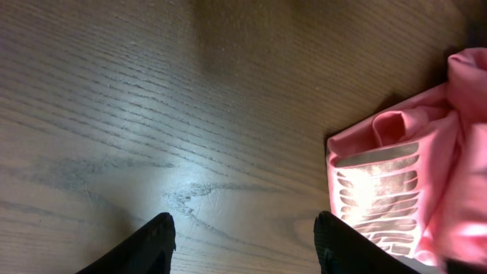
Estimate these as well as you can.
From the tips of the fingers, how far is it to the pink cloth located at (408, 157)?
16.1 cm
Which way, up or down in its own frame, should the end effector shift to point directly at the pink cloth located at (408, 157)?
down
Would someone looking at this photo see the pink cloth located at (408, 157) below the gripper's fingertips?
no
